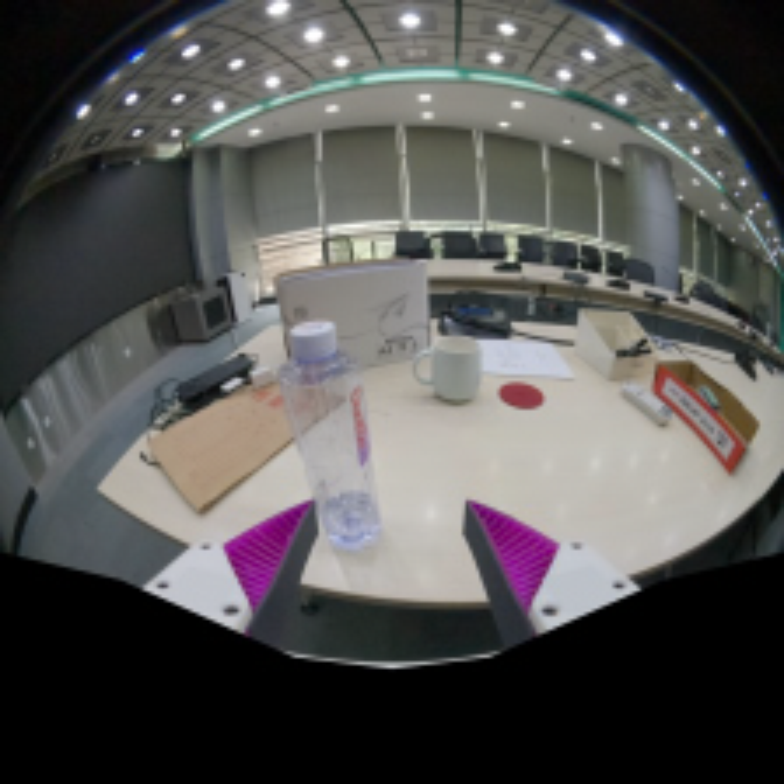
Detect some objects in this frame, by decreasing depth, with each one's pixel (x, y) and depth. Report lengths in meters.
- black office chair: [589, 257]; 4.639 m
- black office chair: [614, 264]; 4.596 m
- black office chair: [491, 246]; 4.555 m
- black office chair: [565, 253]; 4.495 m
- black office chair: [530, 246]; 4.424 m
- black office chair: [453, 243]; 4.381 m
- black office chair: [407, 243]; 4.339 m
- white box: [239, 295]; 3.777 m
- white paper sheet: [498, 355]; 0.706 m
- white box: [600, 334]; 0.632 m
- white box: [379, 313]; 0.623 m
- black power strip: [201, 386]; 0.576 m
- red round coaster: [519, 397]; 0.542 m
- white mug: [456, 358]; 0.490 m
- clear plastic bottle: [320, 386]; 0.197 m

